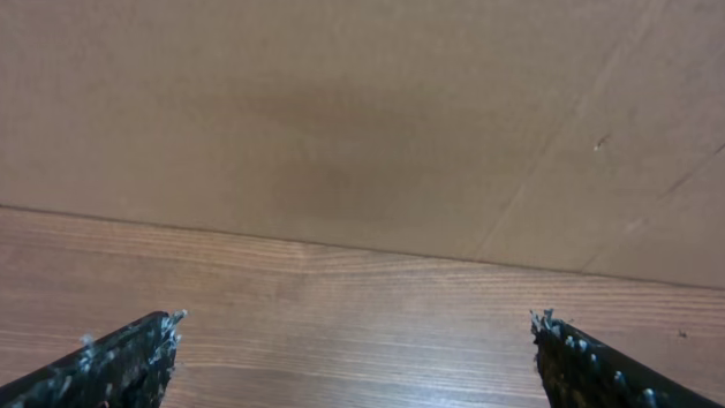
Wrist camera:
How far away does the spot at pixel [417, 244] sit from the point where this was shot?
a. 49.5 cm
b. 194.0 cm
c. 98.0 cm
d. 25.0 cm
a. 49.5 cm

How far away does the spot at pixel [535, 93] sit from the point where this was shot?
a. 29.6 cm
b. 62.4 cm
a. 29.6 cm

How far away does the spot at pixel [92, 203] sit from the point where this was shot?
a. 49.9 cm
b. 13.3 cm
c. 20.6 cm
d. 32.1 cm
a. 49.9 cm

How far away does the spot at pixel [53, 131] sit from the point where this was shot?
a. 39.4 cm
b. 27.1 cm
a. 39.4 cm

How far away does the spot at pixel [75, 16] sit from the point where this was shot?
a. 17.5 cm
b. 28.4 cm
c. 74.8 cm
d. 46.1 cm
b. 28.4 cm

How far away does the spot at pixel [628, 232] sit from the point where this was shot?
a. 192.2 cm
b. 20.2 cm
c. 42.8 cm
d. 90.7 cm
c. 42.8 cm

